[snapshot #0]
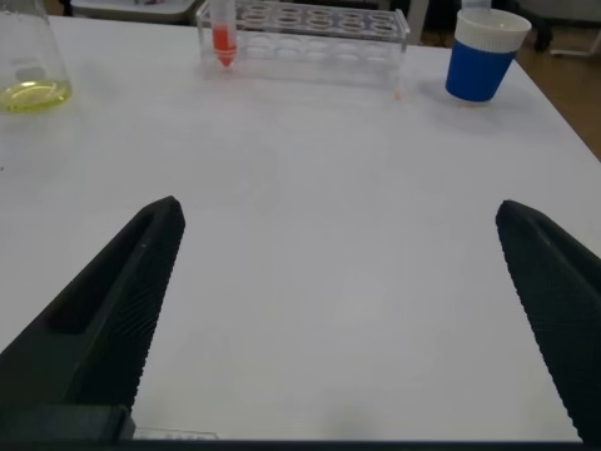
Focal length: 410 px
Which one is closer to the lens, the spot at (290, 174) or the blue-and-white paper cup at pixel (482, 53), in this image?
spot at (290, 174)
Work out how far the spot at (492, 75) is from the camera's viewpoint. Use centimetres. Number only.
44.9
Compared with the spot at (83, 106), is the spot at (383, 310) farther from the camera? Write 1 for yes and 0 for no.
0
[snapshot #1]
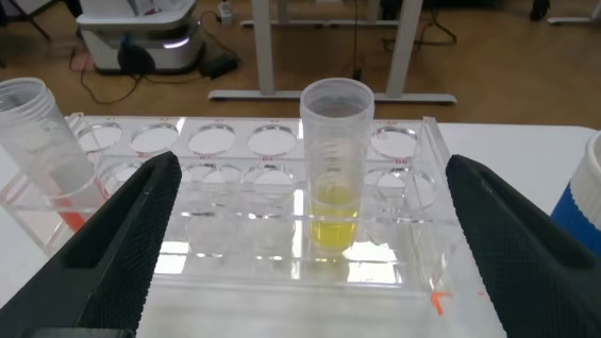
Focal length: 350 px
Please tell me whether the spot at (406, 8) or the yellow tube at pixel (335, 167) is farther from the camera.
spot at (406, 8)
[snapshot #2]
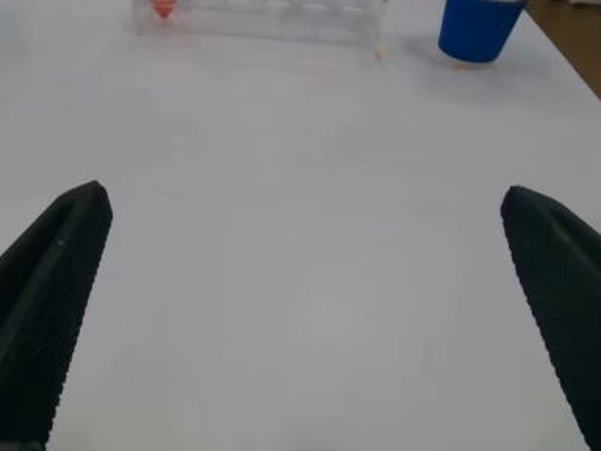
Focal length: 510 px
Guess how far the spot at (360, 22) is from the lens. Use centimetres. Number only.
53.4
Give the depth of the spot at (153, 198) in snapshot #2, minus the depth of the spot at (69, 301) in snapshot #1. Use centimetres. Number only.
25.0
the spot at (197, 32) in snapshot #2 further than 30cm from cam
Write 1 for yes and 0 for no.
1
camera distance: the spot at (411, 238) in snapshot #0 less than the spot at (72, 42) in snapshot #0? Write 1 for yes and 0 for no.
1
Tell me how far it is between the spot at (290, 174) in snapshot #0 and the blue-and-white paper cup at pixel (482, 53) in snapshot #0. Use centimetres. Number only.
25.5
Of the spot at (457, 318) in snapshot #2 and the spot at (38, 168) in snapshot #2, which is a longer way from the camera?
spot at (38, 168) in snapshot #2
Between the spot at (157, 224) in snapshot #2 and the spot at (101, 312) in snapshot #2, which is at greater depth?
spot at (157, 224) in snapshot #2
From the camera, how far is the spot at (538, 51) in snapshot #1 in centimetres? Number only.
206.5
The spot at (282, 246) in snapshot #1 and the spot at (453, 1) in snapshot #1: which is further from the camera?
spot at (453, 1) in snapshot #1
